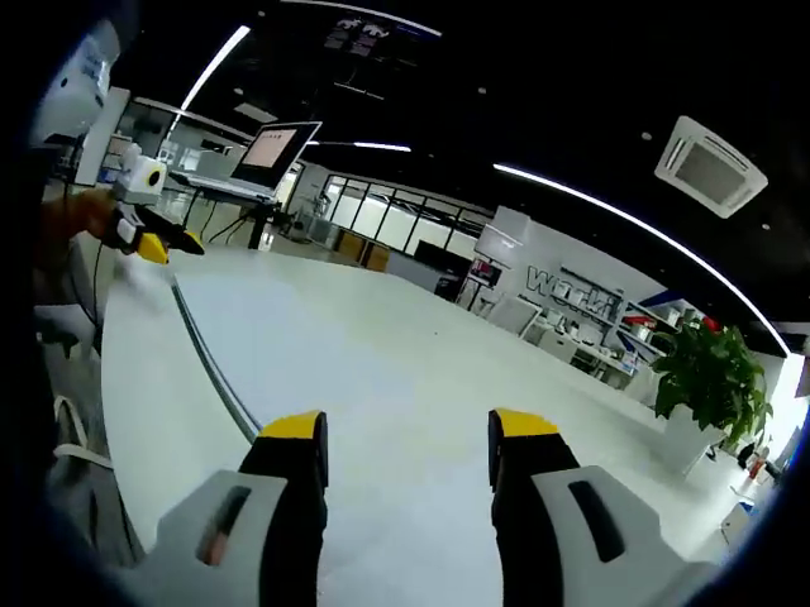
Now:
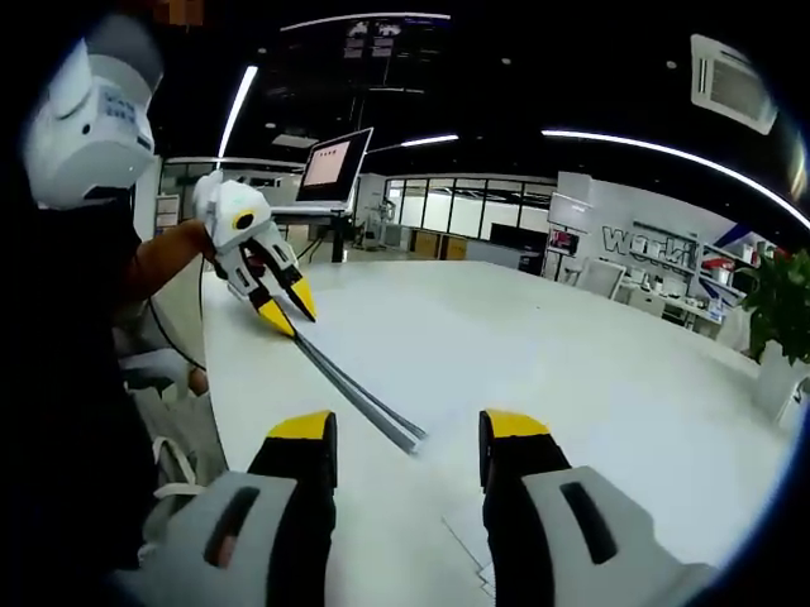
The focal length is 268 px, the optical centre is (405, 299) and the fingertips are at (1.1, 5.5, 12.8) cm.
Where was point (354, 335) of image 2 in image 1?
[240, 327]
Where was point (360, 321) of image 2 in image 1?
[251, 315]
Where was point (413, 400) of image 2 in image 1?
[274, 404]
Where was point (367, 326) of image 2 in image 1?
[257, 321]
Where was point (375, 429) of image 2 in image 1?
[235, 425]
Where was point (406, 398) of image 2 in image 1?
[268, 402]
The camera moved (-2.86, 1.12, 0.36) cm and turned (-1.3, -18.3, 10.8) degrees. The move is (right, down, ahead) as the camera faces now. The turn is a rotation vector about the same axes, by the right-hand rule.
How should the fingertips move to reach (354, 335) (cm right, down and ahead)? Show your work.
In image 1: (240, 327)
Lens distortion: too large to triangulate
Estimated depth ≈ 27.8 cm
Right of the camera ≈ -5.5 cm
Down from the camera ≈ 3.8 cm
Offset = (right, down, depth) - fingertips = (-5.5, 3.8, 27.8) - (1.1, 5.5, 12.8) = (-6.6, -1.7, 15.0) cm
Between the fingers? no
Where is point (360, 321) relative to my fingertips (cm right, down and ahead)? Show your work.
In image 1: (251, 315)
Lens distortion: too large to triangulate
Estimated depth ≈ 32.0 cm
Right of the camera ≈ -5.6 cm
Down from the camera ≈ 2.7 cm
Offset = (right, down, depth) - fingertips = (-5.6, 2.7, 32.0) - (1.1, 5.5, 12.8) = (-6.7, -2.8, 19.2) cm
Between the fingers? no
